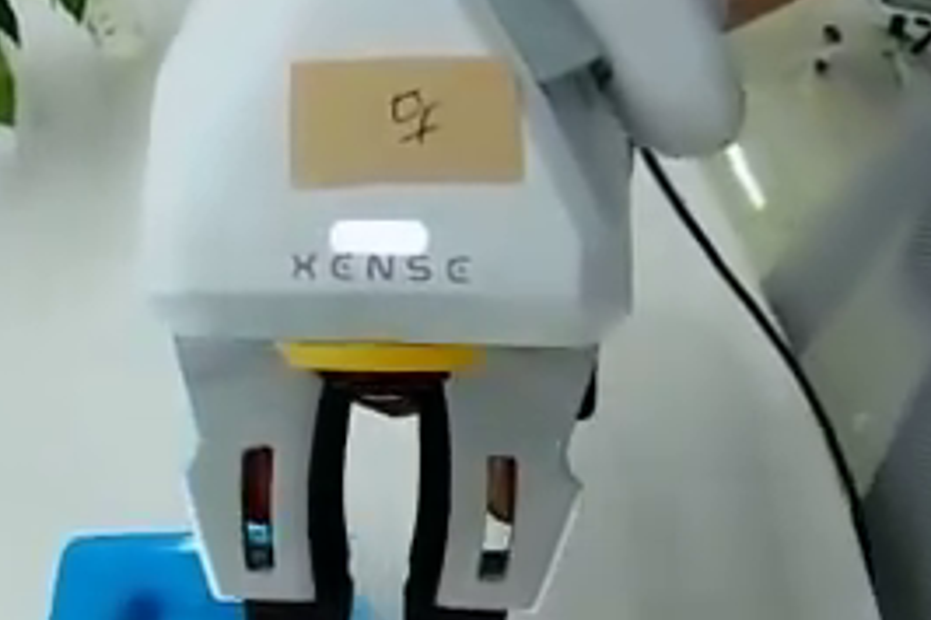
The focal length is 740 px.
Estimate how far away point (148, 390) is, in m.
0.405
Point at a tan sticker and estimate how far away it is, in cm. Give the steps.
Pixel: (383, 117)
Opposite edges: (291, 124), (518, 119)
Size in the image = sqrt((518 - 291)^2 + (124 - 119)^2) = 227 px
Actual size ≈ 2.5 cm
Distance = focal length * actual size / size in the image = 740 * 2.5 / 227 = 8.1 cm
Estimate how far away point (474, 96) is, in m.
0.076
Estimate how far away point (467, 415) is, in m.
0.145
